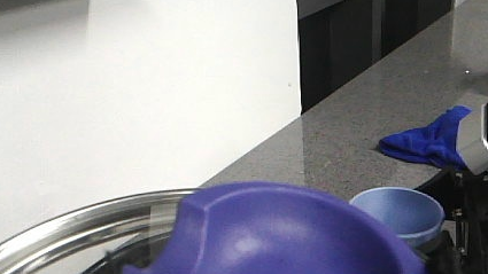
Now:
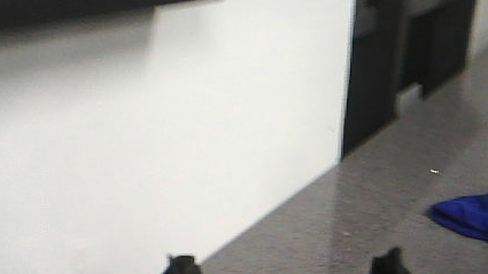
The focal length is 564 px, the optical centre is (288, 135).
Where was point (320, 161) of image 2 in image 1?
[281, 115]
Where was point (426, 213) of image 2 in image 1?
[376, 148]
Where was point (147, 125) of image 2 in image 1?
[97, 83]
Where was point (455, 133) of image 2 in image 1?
[415, 79]
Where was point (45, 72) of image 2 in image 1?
out of view
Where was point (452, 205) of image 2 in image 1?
[398, 138]
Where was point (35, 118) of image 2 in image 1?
out of view
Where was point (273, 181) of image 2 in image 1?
[235, 133]
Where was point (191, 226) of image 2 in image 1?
[155, 172]
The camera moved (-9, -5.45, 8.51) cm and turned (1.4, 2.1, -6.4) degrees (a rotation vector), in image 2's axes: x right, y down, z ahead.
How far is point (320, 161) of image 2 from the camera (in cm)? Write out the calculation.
Same point in image 1: (281, 115)
Lens distortion: small
With the camera's turn undone = (281, 115) rotated by (-1.4, -2.1, 6.4) degrees = (262, 127)
Shift in x = 262 - 320 = -58 px
Pixels from centre = 262 - 288 = -26 px
Depth = (focal length * move right - pixels from centre * move ahead) / shift = (564 * (-9) - (-26) * 8.51) / (-58) = (-5076 - (-221.26)) / (-58) = -4854.74 / (-58) = 83.7 cm
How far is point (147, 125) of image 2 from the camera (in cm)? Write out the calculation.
Same point in image 1: (97, 83)
Lens distortion: small
With the camera's turn undone = (97, 83) rotated by (-1.4, -2.1, 6.4) degrees = (81, 74)
Shift in x = 81 - 147 = -66 px
Pixels from centre = 81 - 288 = -207 px
Depth = (focal length * move right - pixels from centre * move ahead) / shift = (564 * (-9) - (-207) * 8.51) / (-66) = (-5076 - (-1761.57)) / (-66) = -3314.43 / (-66) = 50.2 cm
